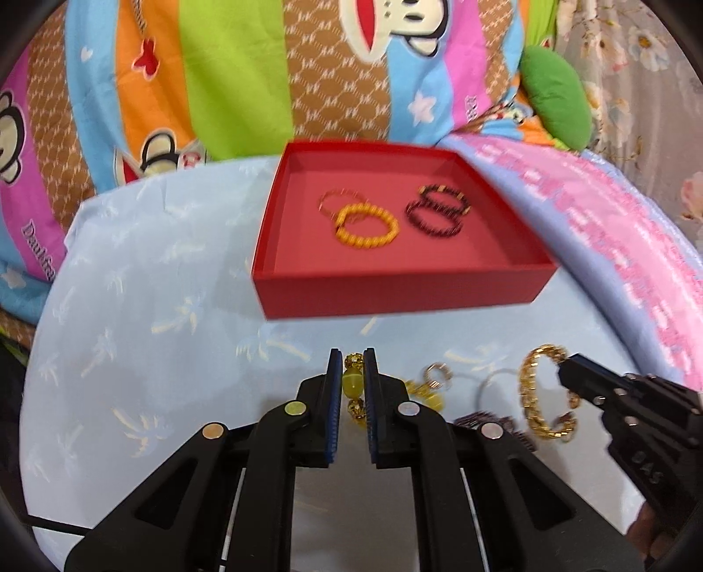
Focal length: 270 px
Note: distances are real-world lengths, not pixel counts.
The spot at pixel column 144, row 347 and the spot at pixel column 448, row 409 are 23.2 cm apart.
In this image, the depth of the spot at pixel column 144, row 347 is roughly 16.6 cm.
The distance from the camera to the spot at pixel column 136, row 317 is 18.2 cm.
